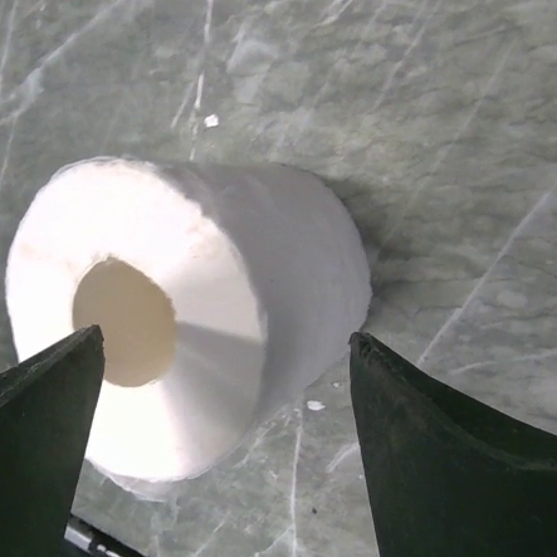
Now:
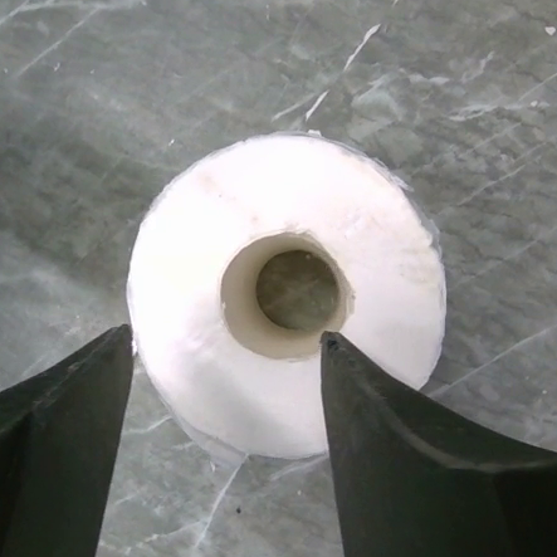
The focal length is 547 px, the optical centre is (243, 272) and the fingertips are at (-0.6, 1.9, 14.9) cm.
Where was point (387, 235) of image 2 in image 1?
[167, 224]
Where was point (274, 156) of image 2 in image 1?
[61, 199]
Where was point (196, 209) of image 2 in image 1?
[29, 277]
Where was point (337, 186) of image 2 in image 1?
[111, 200]
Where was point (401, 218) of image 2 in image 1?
[169, 201]
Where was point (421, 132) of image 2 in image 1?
[303, 57]
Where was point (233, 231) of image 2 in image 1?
[60, 284]
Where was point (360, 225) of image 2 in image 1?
[143, 226]
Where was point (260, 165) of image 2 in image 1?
[53, 213]
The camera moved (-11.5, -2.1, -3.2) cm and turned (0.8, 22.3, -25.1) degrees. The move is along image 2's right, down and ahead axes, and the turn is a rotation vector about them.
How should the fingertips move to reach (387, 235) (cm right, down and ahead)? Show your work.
Match in image 1: (167, 224)
Lens distortion: small
With the camera's turn undone = (167, 224) rotated by (-0.8, -22.3, 25.1) degrees = (-35, 144)
Disparity in x = -35 − 387 = -422 px
Pixels from centre = -35 − 243 = -278 px
Depth = (focal length × move right − pixels from centre × move ahead) / disparity = (547 × (-11.5) − (-278) × (-3.2)) / (-422) = (-6290.5 − 889.6) / (-422) = -7180.1 / (-422) = 17.0 cm
Right of the camera = (x − centre x) × depth / focal length = (387 − 243) × 17.0 / 547 = 4.5 cm
Down from the camera = (y − centre y) × depth / focal length = (235 − 272) × 17.0 / 547 = -1.1 cm
From the fingertips = (right, down, depth) − fingertips = (4.5, -1.1, 17.0) − (-0.6, 1.9, 14.9) = (5.1, -3.0, 2.1) cm
Is that point where the fingertips would close? no
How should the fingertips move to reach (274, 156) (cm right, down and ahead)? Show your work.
Match in image 1: (61, 199)
Lens distortion: small
With the camera's turn undone = (61, 199) rotated by (-0.8, -22.3, 25.1) degrees = (-153, 52)
Disparity in x = -153 − 274 = -427 px
Pixels from centre = -153 − 243 = -396 px
Depth = (focal length × move right − pixels from centre × move ahead) / disparity = (547 × (-11.5) − (-396) × (-3.2)) / (-427) = (-6290.5 − 1267.2) / (-427) = -7557.7 / (-427) = 17.7 cm
Right of the camera = (x − centre x) × depth / focal length = (274 − 243) × 17.7 / 547 = 1.0 cm
Down from the camera = (y − centre y) × depth / focal length = (156 − 272) × 17.7 / 547 = -3.8 cm
From the fingertips = (right, down, depth) − fingertips = (1.0, -3.8, 17.7) − (-0.6, 1.9, 14.9) = (1.6, -5.7, 2.8) cm
Is that point where the fingertips would close? no
